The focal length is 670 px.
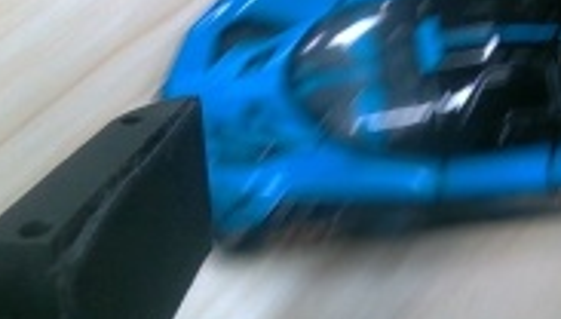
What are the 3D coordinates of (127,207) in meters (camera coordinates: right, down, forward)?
(-0.016, 0.005, 0.078)

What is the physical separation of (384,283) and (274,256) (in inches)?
1.04

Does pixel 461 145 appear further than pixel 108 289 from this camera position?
Yes

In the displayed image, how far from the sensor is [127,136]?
87mm

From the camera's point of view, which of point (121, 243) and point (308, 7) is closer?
point (121, 243)

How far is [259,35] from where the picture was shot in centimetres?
15.7

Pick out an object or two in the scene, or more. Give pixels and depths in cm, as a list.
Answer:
- car [476,72]: 13.5 cm

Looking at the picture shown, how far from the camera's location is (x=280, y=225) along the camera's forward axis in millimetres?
144

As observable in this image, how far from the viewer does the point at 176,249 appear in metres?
0.089

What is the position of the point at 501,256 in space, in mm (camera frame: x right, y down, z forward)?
(53, 23, 154)

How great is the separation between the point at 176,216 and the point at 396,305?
8.0 centimetres

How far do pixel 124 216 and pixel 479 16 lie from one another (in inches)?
3.68

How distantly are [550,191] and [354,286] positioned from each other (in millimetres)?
50

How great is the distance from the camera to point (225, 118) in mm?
151

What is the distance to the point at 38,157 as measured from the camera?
0.175 meters

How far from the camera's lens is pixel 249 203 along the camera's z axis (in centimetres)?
14.3

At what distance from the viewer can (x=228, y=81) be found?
0.506ft

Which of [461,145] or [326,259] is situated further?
[326,259]
